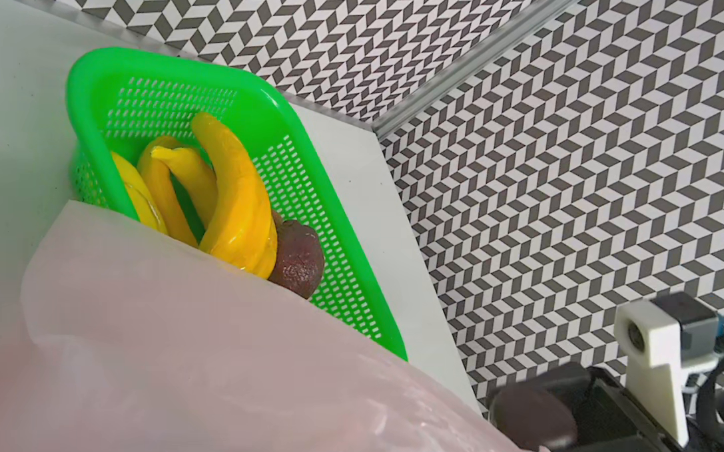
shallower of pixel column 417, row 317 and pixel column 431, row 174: Pixel column 417, row 317.
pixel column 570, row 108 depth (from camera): 0.794 m.
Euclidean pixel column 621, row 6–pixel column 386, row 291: 0.582 m.
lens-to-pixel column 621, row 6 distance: 0.753 m.
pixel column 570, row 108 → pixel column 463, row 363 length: 0.460 m.
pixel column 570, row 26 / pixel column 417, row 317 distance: 0.540 m.
